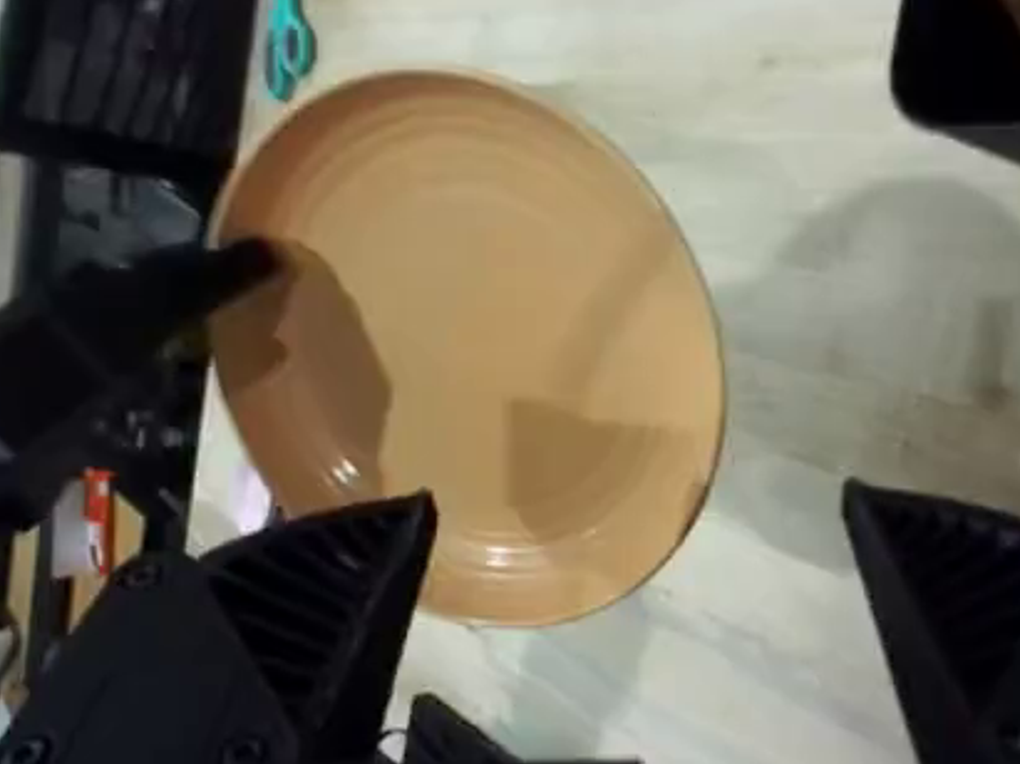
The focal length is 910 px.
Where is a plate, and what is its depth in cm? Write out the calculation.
Position in the image: (470, 360)
Edge pixels: (231, 178), (702, 500)
Span in the image = sqrt((702 - 231)^2 + (500 - 178)^2) = 571 px
Actual span: about 17.2 cm
Depth = focal length * actual span / span in the image = 910 * 17.2 / 571 = 27.4 cm
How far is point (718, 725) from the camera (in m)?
0.473
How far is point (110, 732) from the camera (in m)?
0.118
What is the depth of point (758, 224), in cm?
46.5
